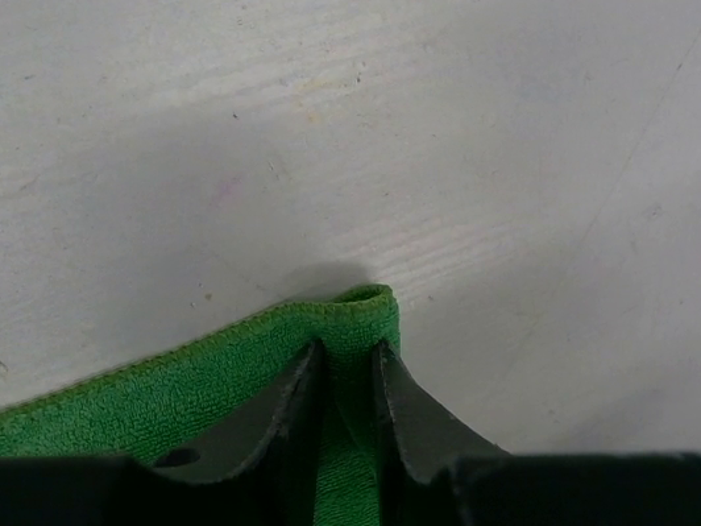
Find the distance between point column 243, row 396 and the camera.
About 0.151 meters
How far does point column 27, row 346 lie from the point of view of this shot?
About 0.138 meters
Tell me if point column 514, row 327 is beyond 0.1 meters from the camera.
Yes
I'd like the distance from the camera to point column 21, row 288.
About 0.135 meters
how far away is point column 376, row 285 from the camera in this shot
About 0.157 meters
